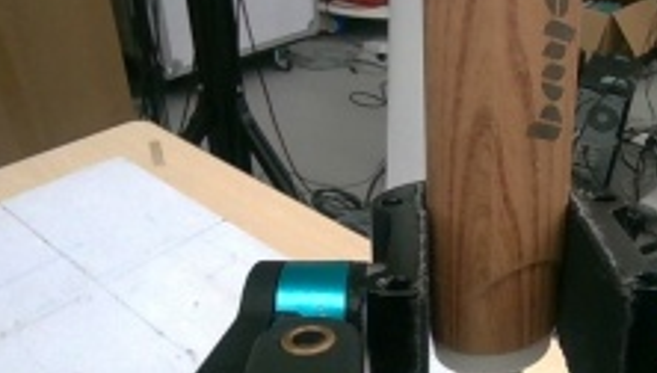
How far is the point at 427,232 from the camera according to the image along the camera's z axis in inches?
3.96

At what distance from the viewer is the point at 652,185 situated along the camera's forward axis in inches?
72.67

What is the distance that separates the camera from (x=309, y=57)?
2.702 metres

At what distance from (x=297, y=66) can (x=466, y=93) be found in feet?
8.460

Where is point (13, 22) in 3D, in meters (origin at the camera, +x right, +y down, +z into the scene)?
(-0.824, -0.434, 1.862)

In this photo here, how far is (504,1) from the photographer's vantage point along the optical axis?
0.279 feet

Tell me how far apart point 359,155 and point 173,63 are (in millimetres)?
684

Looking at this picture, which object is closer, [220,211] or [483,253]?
[483,253]

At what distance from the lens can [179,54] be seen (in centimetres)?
220.1

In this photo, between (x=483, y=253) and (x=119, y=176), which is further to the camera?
(x=119, y=176)

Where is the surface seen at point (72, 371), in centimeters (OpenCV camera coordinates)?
(-18.6, 13.7, 49.8)

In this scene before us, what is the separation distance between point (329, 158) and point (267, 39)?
2.520 feet

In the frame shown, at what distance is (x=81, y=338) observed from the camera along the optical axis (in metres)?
0.526

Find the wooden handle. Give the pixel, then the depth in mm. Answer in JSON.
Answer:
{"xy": [498, 93], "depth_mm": 88}

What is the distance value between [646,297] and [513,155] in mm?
29

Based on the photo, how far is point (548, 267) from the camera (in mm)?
95

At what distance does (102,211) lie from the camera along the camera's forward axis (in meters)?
0.677

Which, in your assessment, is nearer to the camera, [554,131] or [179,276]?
[554,131]
